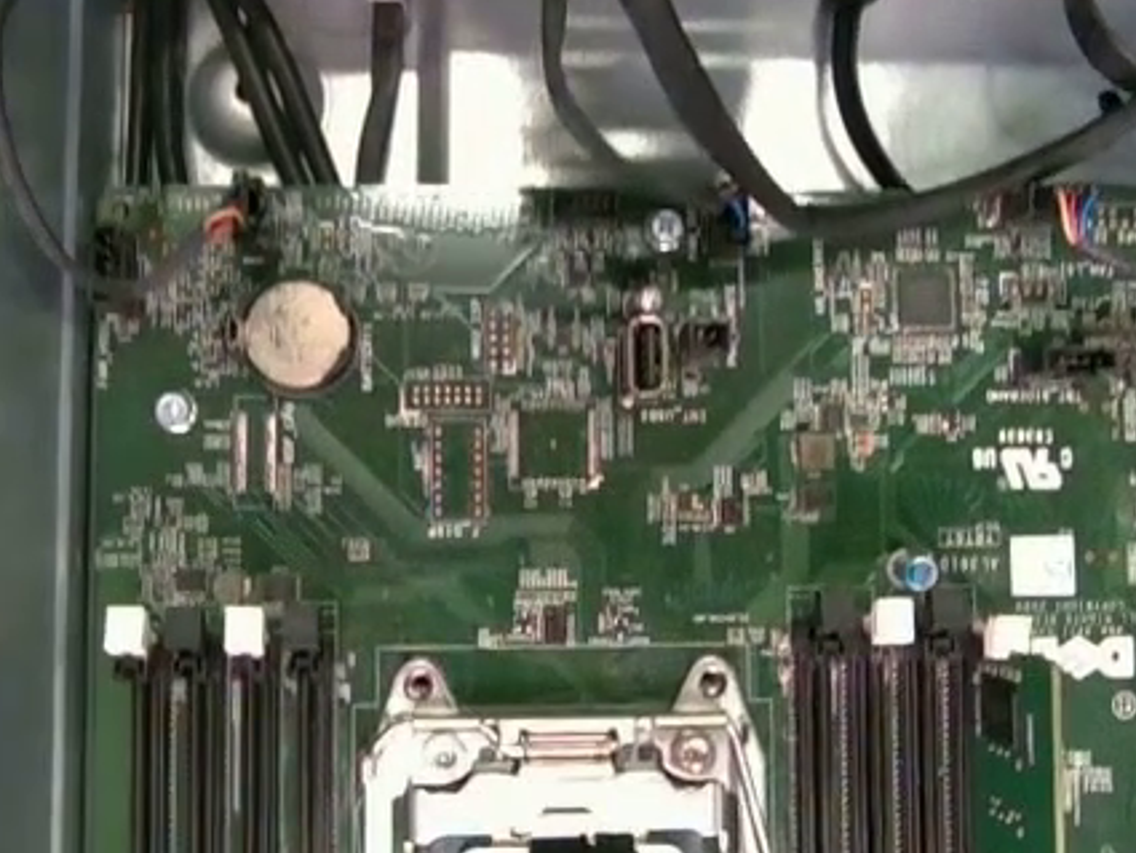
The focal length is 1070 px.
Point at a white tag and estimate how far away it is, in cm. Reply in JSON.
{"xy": [1046, 568], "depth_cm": 20.8}
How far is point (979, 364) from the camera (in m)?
0.210
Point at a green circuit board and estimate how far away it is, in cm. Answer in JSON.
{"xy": [346, 501], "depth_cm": 20.3}
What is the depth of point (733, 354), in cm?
20.8
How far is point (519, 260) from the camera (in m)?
0.207
